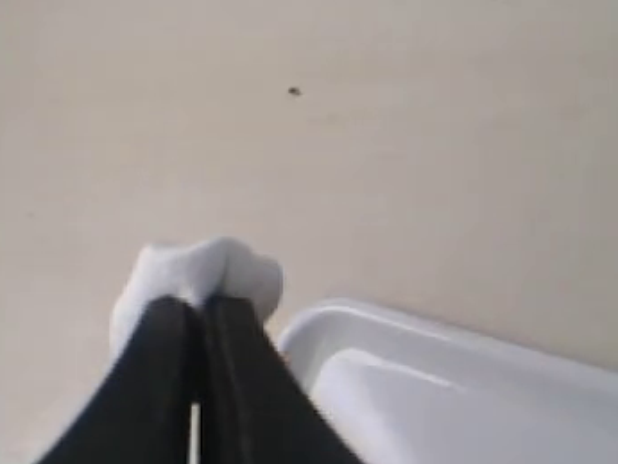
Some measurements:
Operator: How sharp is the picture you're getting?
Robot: Blurry and soft
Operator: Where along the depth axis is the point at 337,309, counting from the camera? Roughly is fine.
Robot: In this image, the depth of the point at 337,309 is roughly 14 inches.
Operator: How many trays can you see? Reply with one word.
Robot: One
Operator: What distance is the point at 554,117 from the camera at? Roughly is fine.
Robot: The point at 554,117 is at a depth of 14 inches.
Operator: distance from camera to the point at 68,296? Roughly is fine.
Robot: In this image, the depth of the point at 68,296 is roughly 18 inches.
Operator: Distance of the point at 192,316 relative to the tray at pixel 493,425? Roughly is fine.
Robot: Going straight from the tray at pixel 493,425 to the point at 192,316 covers 9 inches.
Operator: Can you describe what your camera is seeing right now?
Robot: My dark gripper fingers are at a crumpled white item beside the rounded corner of a white tray, on a plain beige surface with a small dark speck.
